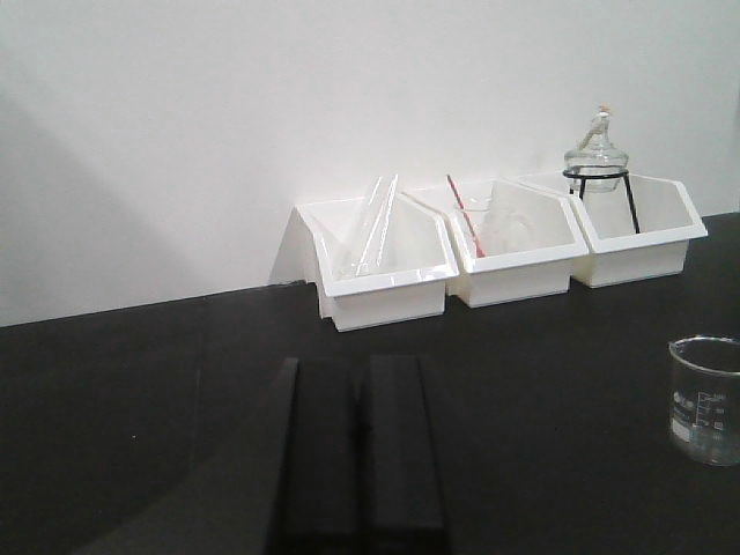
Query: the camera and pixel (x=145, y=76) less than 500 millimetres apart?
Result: nope
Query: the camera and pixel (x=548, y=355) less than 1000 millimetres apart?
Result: yep
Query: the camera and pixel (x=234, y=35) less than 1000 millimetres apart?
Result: yep
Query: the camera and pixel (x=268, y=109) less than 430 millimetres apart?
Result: nope
